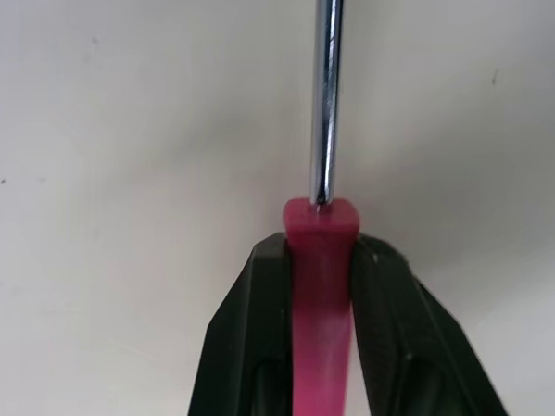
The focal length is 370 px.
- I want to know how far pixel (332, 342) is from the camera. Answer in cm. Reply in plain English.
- The depth is 9.4 centimetres.
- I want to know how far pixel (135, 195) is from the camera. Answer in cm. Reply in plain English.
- The depth is 11.1 centimetres.
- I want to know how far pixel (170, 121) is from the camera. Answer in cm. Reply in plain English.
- The depth is 10.3 centimetres.
